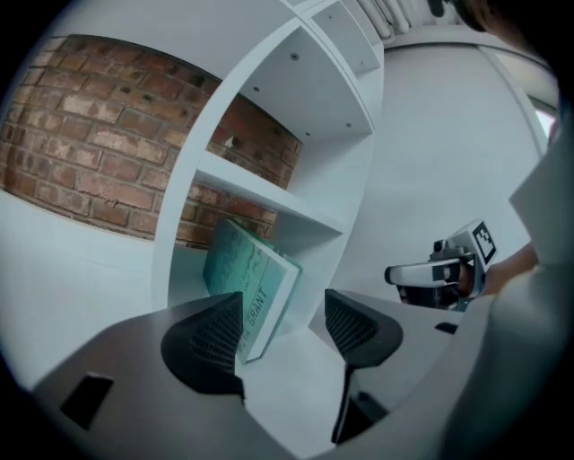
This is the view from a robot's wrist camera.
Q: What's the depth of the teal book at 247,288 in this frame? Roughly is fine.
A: about 7 in
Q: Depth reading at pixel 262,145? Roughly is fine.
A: about 16 in
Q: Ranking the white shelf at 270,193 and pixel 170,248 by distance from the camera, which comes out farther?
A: the white shelf at 270,193
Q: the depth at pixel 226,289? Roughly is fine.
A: about 8 in
